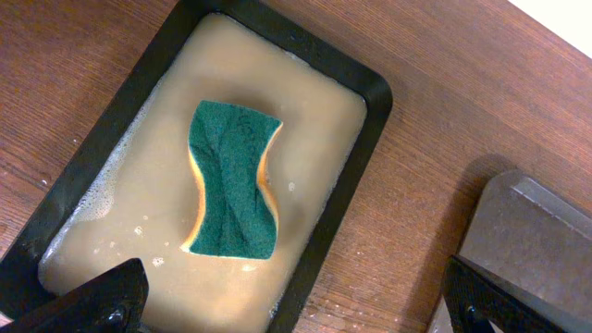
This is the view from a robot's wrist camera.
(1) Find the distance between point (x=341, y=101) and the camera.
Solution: I'd say 0.286 m.
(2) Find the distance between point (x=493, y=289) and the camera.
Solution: I'd say 0.074 m.
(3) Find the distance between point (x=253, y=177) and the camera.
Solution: I'd say 0.229 m.
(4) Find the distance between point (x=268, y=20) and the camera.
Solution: I'd say 0.259 m.
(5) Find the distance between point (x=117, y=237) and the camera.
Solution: I'd say 0.230 m.
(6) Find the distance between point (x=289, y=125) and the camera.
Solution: I'd say 0.273 m.
